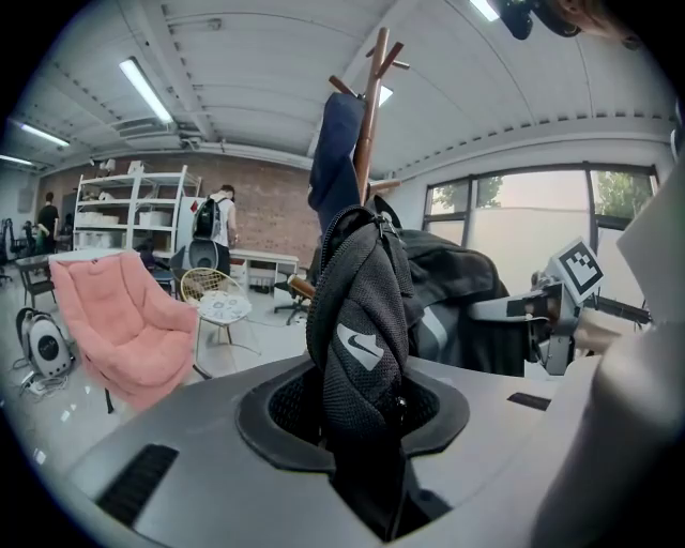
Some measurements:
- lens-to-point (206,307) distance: 0.93 meters
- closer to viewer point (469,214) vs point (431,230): Point (469,214)
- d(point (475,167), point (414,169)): 1.12 meters
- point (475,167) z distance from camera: 1.80 meters
